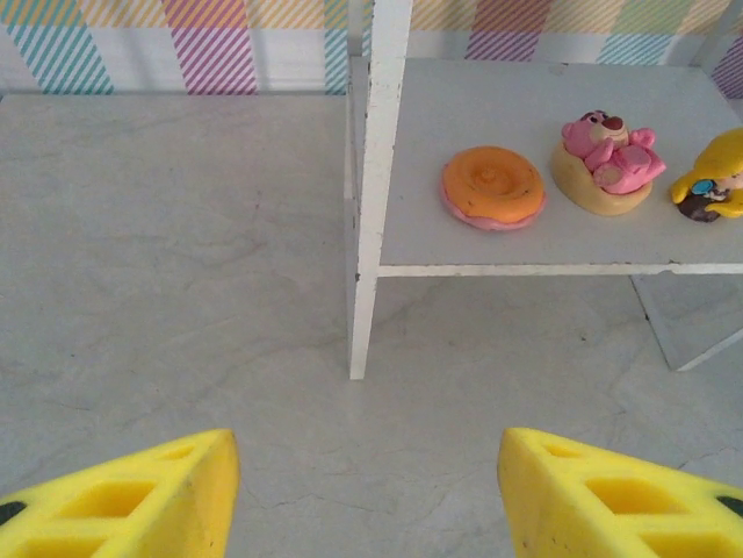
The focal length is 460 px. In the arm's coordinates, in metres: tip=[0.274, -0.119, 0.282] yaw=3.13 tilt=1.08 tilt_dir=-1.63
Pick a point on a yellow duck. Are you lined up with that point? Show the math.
Yellow duck: at (708, 192)
Where the gripper would land, going straight down: below the image
Offset right in the image ≈ 0.206 m
Offset up in the image ≈ 0.169 m
Image right, in the arm's axes = (cos(yaw), sin(yaw)) = (cos(3.13), sin(3.13)) = (-1.000, 0.012)
Image up, in the arm's axes = (-sin(yaw), cos(yaw)) = (-0.012, -1.000)
Move = offset right × image right + offset up × image up = 0.206 × (-1.000, 0.012) + 0.169 × (-0.012, -1.000) = (-0.208, -0.167) m
Goal = tip + move = (0.274, -0.119) + (-0.208, -0.167) = (0.066, -0.286) m
Distance to move = √((-0.208)² + (-0.167)²) = 0.267 m
Lined up (within 0.02 m)? 0.267 ≥ 0.02, so no
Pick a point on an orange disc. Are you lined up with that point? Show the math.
Orange disc: at (491, 183)
Where the gripper would land, going straight down: below the image
Offset right in the image ≈ 0.079 m
Offset up in the image ≈ 0.172 m
Image right, in the arm's axes = (cos(yaw), sin(yaw)) = (cos(3.13), sin(3.13)) = (-1.000, 0.012)
Image up, in the arm's axes = (-sin(yaw), cos(yaw)) = (-0.012, -1.000)
Move = offset right × image right + offset up × image up = 0.079 × (-1.000, 0.012) + 0.172 × (-0.012, -1.000) = (-0.081, -0.171) m
Goal = tip + move = (0.274, -0.119) + (-0.081, -0.171) = (0.193, -0.290) m
Distance to move = √((-0.081)² + (-0.171)²) = 0.189 m
Lined up (within 0.02 m)? 0.189 ≥ 0.02, so no
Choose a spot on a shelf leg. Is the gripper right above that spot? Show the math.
Shelf leg: at (654, 314)
Where the gripper would land, going straight down: below the image
Offset right in the image ≈ 0.295 m
Offset up in the image ≈ 0.197 m
Image right, in the arm's axes = (cos(yaw), sin(yaw)) = (cos(3.13), sin(3.13)) = (-1.000, 0.012)
Image up, in the arm's axes = (-sin(yaw), cos(yaw)) = (-0.012, -1.000)
Move = offset right × image right + offset up × image up = 0.295 × (-1.000, 0.012) + 0.197 × (-0.012, -1.000) = (-0.297, -0.193) m
Goal = tip + move = (0.274, -0.119) + (-0.297, -0.193) = (-0.023, -0.312) m
Distance to move = √((-0.297)² + (-0.193)²) = 0.354 m
Lined up (within 0.02 m)? 0.354 ≥ 0.02, so no
